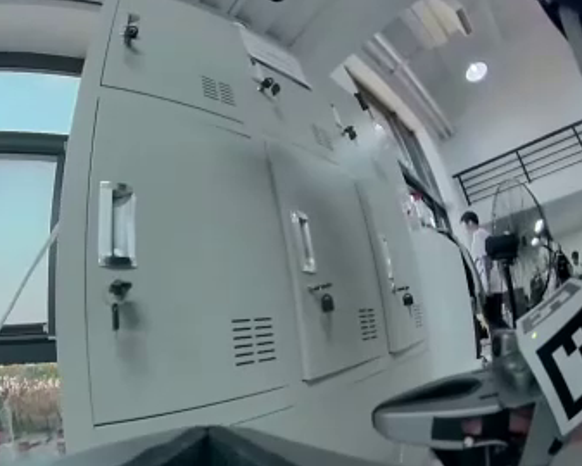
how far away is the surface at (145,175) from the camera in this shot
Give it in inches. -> 11.8 inches
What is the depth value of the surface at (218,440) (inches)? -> 3.0 inches
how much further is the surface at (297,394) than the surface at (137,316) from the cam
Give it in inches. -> 4.3 inches
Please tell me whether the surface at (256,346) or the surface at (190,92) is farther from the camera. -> the surface at (190,92)
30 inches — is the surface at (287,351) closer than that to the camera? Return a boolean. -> true
